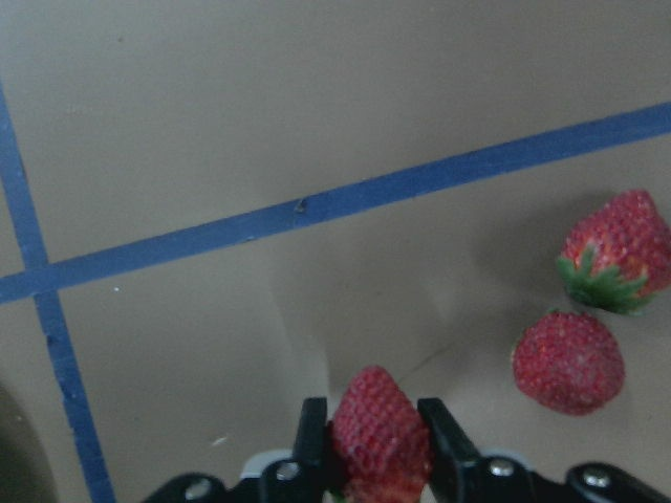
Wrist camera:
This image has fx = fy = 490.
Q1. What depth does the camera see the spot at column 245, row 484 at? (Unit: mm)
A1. I'd say 118 millimeters.

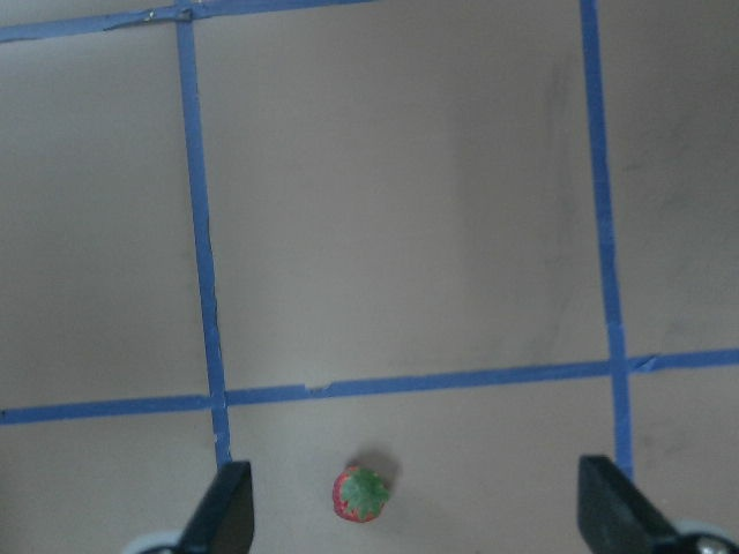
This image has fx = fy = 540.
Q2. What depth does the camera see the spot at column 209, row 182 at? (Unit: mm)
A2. I'd say 327 millimeters.

